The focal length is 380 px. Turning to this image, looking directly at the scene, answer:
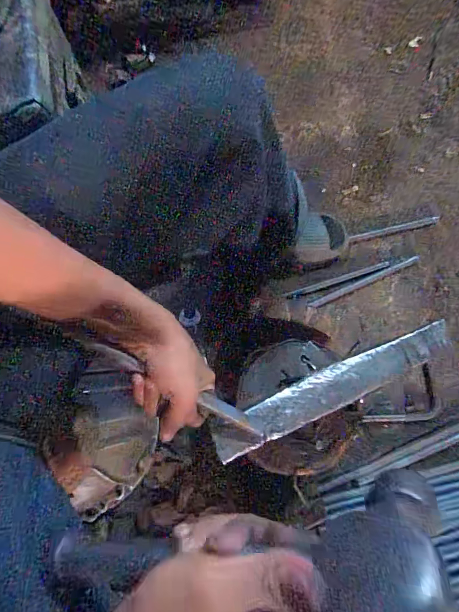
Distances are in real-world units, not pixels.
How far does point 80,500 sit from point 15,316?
0.156m

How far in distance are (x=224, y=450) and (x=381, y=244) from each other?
63.2 centimetres

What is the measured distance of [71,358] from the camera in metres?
0.329

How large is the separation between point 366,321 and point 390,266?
5.57 inches

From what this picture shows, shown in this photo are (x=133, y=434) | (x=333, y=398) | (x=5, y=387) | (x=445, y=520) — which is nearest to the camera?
(x=5, y=387)

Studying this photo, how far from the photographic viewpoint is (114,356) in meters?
0.348

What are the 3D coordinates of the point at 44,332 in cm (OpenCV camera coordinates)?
(-15.4, 2.2, 31.7)

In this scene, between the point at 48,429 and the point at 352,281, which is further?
the point at 352,281

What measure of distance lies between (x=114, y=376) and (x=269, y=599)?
22.6 cm

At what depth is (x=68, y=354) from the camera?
0.328 meters

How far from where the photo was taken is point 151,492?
331 mm

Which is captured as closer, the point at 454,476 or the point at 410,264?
the point at 454,476

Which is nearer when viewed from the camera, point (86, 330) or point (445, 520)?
point (86, 330)

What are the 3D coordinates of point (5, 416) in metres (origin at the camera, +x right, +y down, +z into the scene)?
(-0.176, 0.086, 0.298)

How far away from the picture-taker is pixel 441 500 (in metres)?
0.714

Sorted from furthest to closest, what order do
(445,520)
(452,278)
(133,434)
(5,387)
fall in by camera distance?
1. (452,278)
2. (445,520)
3. (133,434)
4. (5,387)

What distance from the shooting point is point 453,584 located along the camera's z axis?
25.92 inches

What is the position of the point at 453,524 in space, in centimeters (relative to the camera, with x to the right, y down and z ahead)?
(41.0, 40.0, 69.7)

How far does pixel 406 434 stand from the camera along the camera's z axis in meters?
0.444

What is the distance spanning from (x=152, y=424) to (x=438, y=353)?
1.090 ft

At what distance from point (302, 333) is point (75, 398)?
0.387 meters

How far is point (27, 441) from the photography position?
302 millimetres

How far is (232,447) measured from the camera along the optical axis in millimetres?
398
